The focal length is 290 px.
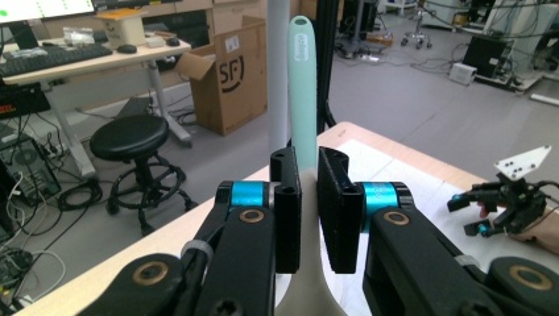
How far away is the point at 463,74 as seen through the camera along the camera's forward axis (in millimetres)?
2792

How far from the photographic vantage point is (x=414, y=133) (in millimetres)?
2031

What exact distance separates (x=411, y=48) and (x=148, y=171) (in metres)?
3.86

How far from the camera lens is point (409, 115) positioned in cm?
225.6

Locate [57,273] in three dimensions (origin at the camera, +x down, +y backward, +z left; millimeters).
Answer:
(467, -1137, 888)

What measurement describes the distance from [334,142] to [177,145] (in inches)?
52.76

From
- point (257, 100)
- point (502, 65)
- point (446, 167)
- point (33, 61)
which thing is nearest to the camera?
point (446, 167)

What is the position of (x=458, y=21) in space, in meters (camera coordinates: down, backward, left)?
(-2.056, -4.285, -2.723)

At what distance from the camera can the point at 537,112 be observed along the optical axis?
2323mm

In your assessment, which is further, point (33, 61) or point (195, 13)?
point (195, 13)

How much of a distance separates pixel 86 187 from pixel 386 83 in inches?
103.10

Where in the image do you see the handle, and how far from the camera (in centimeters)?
(302, 84), 11.9 centimeters

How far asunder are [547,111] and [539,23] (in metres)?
0.89

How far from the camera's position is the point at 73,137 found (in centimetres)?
170.7

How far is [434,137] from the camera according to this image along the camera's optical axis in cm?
198.7

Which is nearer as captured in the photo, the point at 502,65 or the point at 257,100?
the point at 257,100

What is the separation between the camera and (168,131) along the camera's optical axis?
1231mm

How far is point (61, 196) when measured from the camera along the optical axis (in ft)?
4.72
